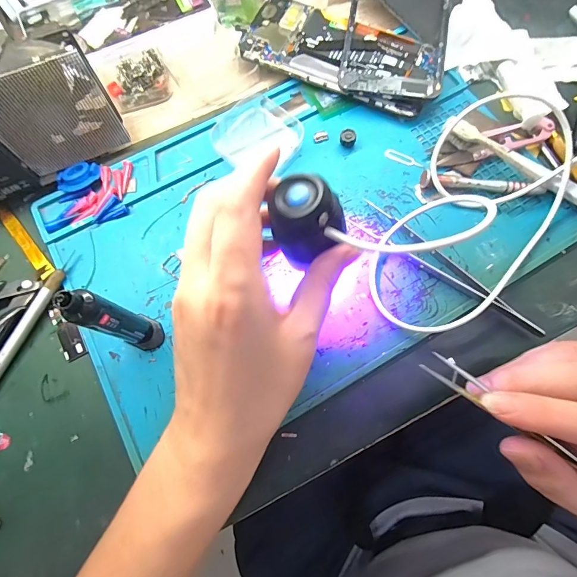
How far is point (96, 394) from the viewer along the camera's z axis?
239mm

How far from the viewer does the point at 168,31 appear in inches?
13.19

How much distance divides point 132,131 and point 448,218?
28.1 centimetres

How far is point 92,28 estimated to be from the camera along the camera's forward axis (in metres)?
0.338

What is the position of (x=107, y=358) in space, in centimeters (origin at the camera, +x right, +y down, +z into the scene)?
(-12.8, 5.0, 24.4)

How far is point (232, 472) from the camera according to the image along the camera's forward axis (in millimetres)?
168

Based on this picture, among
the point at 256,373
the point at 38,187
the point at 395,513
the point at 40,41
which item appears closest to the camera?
the point at 256,373

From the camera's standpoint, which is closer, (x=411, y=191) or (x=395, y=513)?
(x=411, y=191)

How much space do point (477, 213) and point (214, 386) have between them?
239mm

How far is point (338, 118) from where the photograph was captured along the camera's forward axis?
299 mm

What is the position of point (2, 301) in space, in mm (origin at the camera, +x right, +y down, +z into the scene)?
(-212, 9, 255)

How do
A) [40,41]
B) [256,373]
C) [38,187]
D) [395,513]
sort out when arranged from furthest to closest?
[395,513]
[38,187]
[40,41]
[256,373]

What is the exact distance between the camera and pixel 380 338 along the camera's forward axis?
0.244 meters

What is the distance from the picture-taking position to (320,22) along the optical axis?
1.026 feet

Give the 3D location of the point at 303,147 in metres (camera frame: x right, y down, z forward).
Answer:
(0.012, -0.120, 0.292)

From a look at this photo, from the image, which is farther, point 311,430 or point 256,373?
point 311,430

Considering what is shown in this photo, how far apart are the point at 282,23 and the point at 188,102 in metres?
0.112

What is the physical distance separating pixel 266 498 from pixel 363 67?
0.344 meters

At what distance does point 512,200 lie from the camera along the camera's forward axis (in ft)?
0.898

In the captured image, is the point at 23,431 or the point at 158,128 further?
the point at 158,128

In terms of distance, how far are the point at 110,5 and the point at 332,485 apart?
56.6 cm

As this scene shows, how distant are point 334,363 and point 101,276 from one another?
18.6cm

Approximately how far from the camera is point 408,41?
1.014 ft
